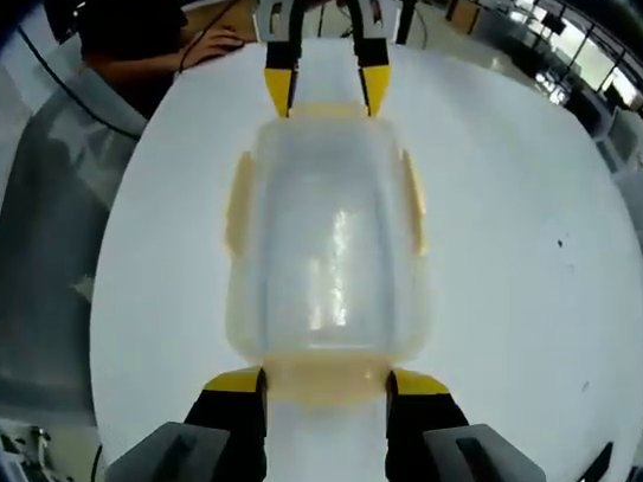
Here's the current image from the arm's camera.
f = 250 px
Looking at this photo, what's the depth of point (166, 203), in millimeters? ~230 mm
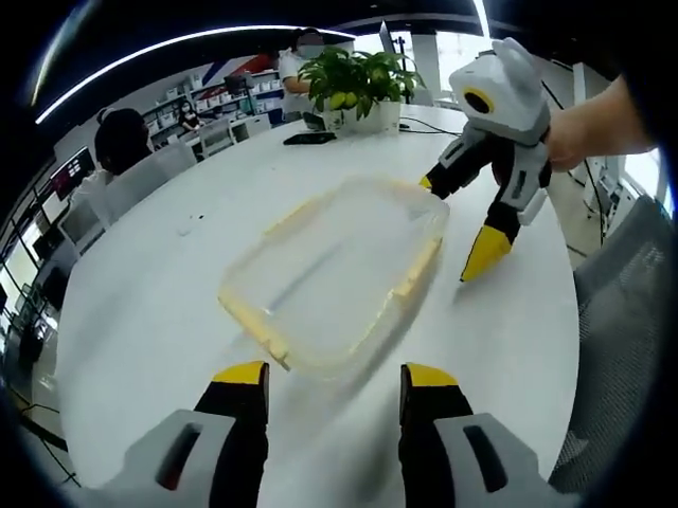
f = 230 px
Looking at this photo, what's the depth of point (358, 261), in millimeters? ~230 mm
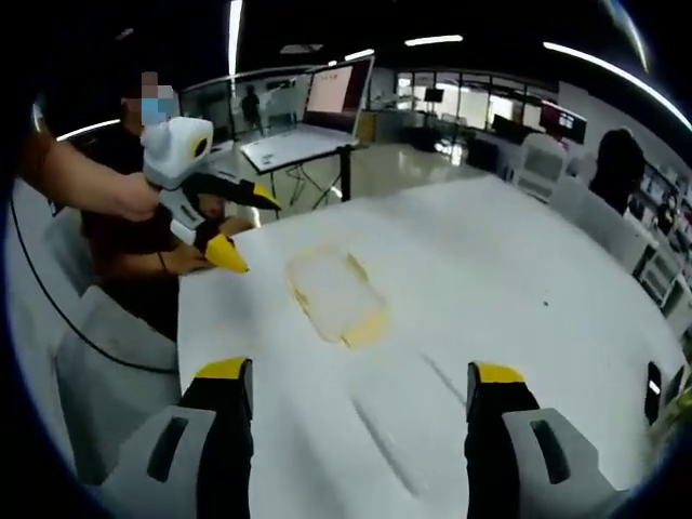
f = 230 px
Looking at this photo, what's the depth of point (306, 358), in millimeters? ~263 mm
